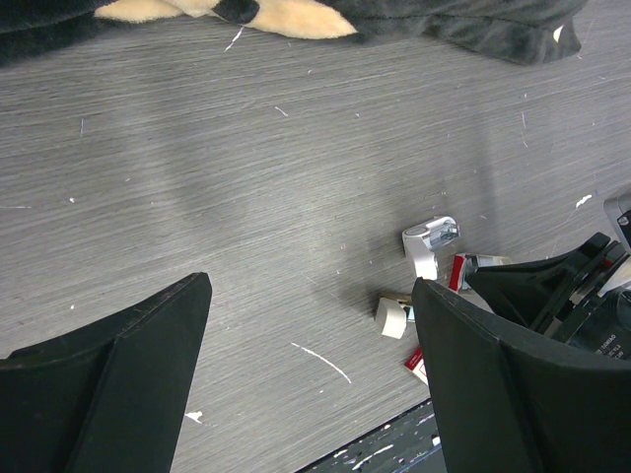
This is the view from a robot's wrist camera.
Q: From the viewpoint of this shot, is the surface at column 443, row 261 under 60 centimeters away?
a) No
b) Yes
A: b
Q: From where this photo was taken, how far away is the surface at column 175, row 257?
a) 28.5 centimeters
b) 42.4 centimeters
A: a
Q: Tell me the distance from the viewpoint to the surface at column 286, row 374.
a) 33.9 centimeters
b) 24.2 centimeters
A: a
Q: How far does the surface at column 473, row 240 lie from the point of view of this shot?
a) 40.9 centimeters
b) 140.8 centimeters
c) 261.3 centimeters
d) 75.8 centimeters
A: a
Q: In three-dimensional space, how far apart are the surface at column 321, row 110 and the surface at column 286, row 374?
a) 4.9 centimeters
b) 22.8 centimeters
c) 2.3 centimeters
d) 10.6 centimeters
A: b
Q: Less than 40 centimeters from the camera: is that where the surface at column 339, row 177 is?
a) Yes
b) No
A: a
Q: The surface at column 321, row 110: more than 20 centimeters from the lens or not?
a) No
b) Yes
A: b
